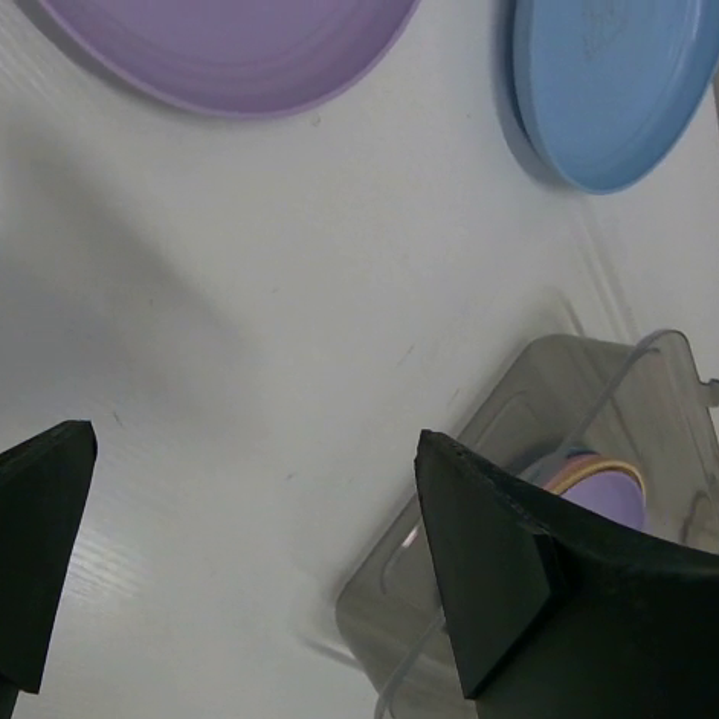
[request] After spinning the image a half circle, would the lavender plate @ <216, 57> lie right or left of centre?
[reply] right
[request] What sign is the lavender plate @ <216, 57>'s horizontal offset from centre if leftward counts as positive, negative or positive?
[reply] positive
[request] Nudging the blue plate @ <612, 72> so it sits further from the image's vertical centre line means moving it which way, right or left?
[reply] right
